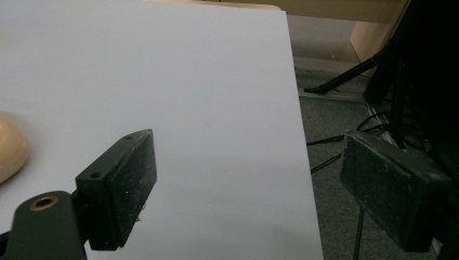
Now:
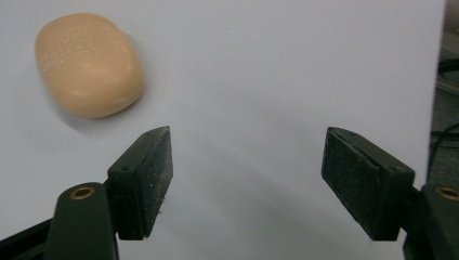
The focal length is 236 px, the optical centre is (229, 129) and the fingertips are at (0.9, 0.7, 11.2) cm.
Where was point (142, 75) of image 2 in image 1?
[23, 140]
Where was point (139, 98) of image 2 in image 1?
[24, 166]
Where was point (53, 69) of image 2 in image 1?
out of view
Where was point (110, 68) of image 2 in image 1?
out of view
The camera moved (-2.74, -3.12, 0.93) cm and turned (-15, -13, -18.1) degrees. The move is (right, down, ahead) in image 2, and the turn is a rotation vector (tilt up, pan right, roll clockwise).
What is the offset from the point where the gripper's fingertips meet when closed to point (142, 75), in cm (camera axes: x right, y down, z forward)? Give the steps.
Same point in image 1: (23, 140)
Lens distortion: small
Without the rotation = (23, 140) rotated by (15, 13, 18.1) degrees = (110, 30)
Disparity in y = 30 - 75 = -45 px
Pixels from centre = 30 - 129 = -99 px
Depth = (focal length * move down - pixels from centre * move ahead) / disparity = (236 * (-3.12) - (-99) * 0.93) / (-45) = (-736.32 - (-92.07)) / (-45) = -644.25 / (-45) = 14.3 cm
Right of the camera = (x - centre x) * depth / focal length = (142 - 229) * 14.3 / 236 = -5.3 cm
Down from the camera = (y - centre y) * depth / focal length = (75 - 129) * 14.3 / 236 = -3.3 cm
Offset = (right, down, depth) - fingertips = (-5.3, -3.3, 14.3) - (0.9, 0.7, 11.2) = (-6.2, -4.0, 3.1) cm
Would the fingertips close on that exact spot? no
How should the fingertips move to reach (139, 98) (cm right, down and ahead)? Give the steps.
Same point in image 1: (24, 166)
Lens distortion: small
Without the rotation = (24, 166) rotated by (15, 13, 18.1) degrees = (107, 54)
Disparity in y = 54 - 98 = -44 px
Pixels from centre = 54 - 129 = -75 px
Depth = (focal length * move down - pixels from centre * move ahead) / disparity = (236 * (-3.12) - (-75) * 0.93) / (-44) = (-736.32 - (-69.75)) / (-44) = -666.57 / (-44) = 15.1 cm
Right of the camera = (x - centre x) * depth / focal length = (139 - 229) * 15.1 / 236 = -5.8 cm
Down from the camera = (y - centre y) * depth / focal length = (98 - 129) * 15.1 / 236 = -2.0 cm
Offset = (right, down, depth) - fingertips = (-5.8, -2.0, 15.1) - (0.9, 0.7, 11.2) = (-6.7, -2.7, 3.9) cm
Would the fingertips close on that exact spot? no
